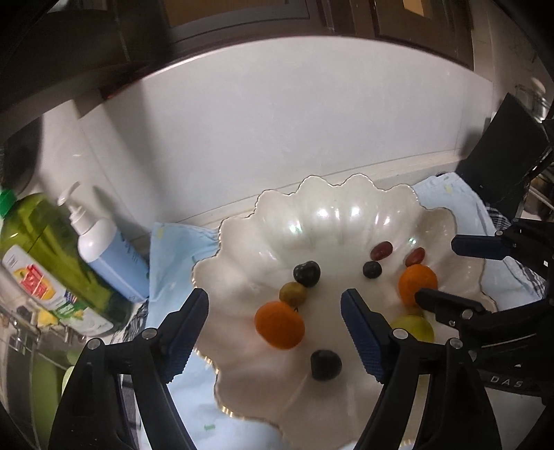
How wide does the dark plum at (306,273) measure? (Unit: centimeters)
2.8 cm
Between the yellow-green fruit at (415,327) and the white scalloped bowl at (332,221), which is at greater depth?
The white scalloped bowl
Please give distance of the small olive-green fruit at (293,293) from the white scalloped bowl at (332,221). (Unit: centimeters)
10.6 cm
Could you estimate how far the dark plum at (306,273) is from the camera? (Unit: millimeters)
215 mm
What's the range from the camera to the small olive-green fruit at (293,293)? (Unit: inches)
8.0 in
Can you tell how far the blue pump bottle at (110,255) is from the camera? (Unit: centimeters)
18.7 cm
